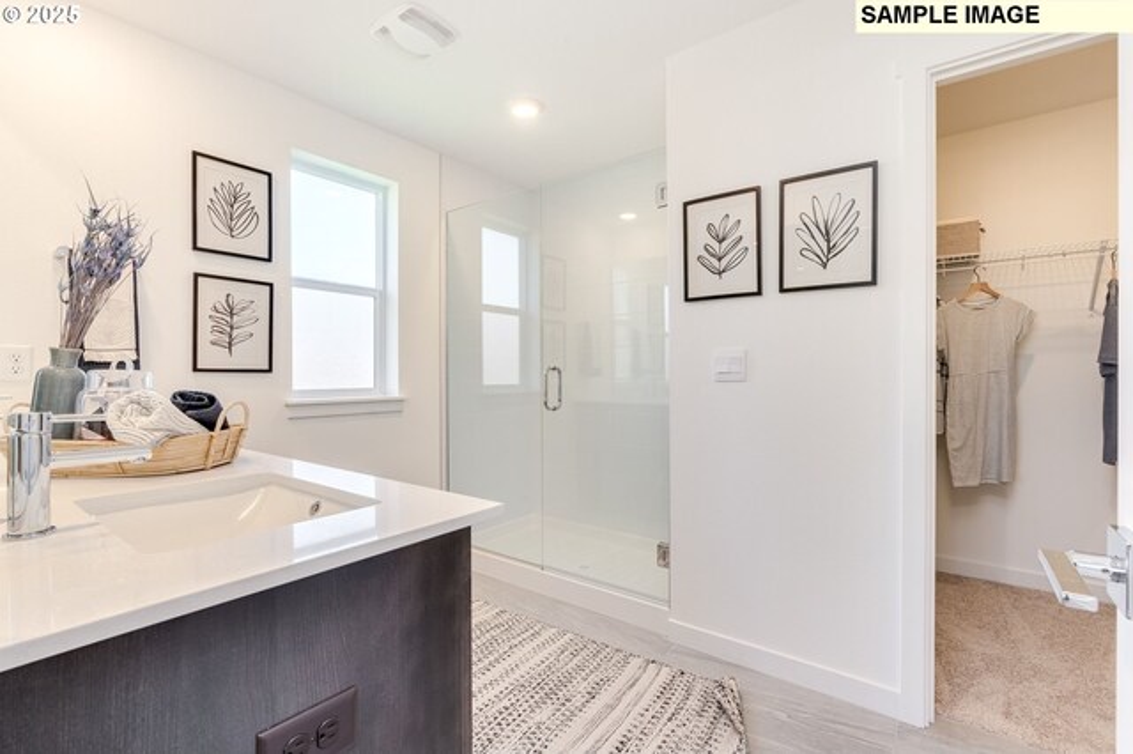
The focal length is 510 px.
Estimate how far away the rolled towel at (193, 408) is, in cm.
170.4
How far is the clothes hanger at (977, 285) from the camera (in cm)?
268.7
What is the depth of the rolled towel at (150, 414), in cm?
138.1
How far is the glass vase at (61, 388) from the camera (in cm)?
127.0
